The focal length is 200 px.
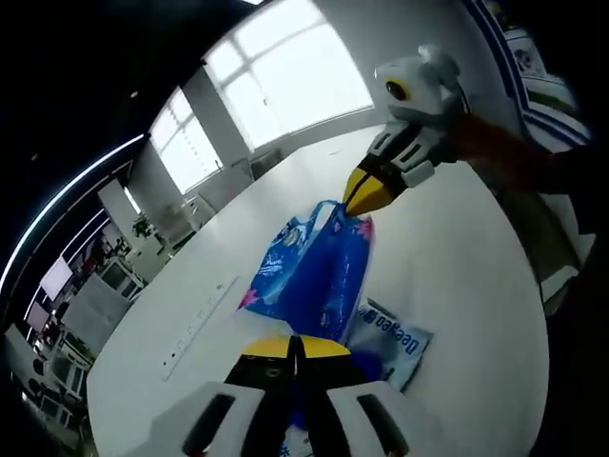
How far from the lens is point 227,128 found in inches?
94.52

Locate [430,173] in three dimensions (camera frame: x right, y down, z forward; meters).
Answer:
(0.115, -0.061, 0.147)

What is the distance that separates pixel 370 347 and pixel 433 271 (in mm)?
139

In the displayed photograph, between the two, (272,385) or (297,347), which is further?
(297,347)

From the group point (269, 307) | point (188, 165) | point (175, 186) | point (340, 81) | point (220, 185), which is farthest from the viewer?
point (175, 186)

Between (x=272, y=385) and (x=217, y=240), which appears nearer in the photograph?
(x=272, y=385)

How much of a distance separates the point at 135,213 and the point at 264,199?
16.781ft

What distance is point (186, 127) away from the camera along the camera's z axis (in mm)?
2629

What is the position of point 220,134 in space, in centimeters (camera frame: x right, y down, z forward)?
(-121.6, -159.2, 252.8)

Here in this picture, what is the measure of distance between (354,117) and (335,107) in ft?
0.812

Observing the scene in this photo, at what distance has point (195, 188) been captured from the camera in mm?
3522

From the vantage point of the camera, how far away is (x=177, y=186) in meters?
3.747

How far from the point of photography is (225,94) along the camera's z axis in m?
2.085

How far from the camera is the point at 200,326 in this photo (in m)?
0.361

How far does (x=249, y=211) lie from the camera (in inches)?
31.39

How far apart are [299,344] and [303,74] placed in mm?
2450

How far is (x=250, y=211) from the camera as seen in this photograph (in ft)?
2.600
